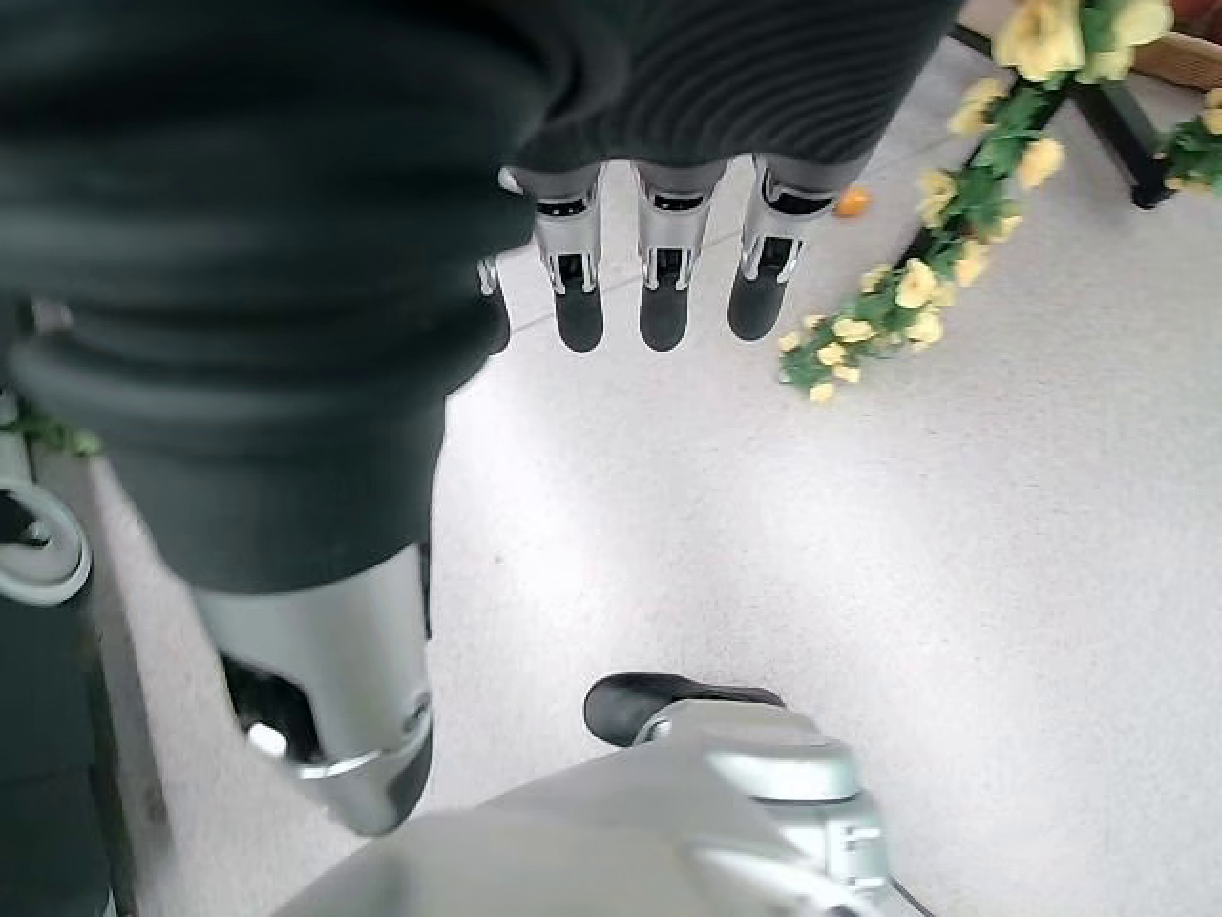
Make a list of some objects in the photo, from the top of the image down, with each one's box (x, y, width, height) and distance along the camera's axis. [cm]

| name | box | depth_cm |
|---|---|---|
| yellow flower garland | [781, 0, 389, 403] | 41.8 |
| black metal stand | [951, 25, 221, 185] | 67.7 |
| yellow flower garland | [1159, 88, 63, 107] | 59.7 |
| small orange object | [834, 185, 39, 33] | 69.1 |

